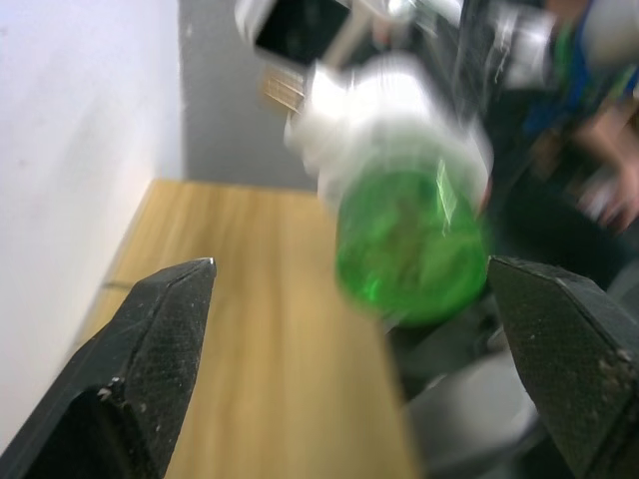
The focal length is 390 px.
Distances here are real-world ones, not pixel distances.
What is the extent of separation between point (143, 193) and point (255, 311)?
23.3cm

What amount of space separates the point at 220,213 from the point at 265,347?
0.762 ft

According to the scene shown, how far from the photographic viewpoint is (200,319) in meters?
0.089

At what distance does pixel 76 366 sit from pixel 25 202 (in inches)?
10.09

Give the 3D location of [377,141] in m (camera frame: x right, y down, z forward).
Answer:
(0.018, -0.029, 0.120)

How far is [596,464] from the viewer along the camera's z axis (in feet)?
0.210

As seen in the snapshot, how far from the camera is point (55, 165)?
290mm

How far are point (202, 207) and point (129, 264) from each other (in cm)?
14.5

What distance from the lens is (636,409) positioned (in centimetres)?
5.7

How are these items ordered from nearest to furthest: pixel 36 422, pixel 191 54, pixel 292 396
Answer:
1. pixel 36 422
2. pixel 292 396
3. pixel 191 54

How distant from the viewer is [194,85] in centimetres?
71.9

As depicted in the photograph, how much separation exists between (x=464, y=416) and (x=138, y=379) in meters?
0.447

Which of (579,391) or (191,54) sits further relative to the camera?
(191,54)

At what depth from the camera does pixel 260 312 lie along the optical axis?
0.411m

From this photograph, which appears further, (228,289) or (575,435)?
(228,289)

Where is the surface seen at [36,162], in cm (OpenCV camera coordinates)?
(-19.4, -5.1, 26.6)

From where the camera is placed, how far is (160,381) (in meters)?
0.068

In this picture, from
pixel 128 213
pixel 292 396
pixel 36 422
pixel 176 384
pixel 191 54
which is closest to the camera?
pixel 36 422

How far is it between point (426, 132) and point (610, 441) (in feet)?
0.289

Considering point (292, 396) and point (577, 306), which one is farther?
point (292, 396)

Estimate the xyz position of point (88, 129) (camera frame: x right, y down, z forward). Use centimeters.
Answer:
(-20.0, -9.3, 33.8)

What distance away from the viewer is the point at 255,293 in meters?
0.431

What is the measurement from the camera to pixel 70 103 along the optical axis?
0.998 ft
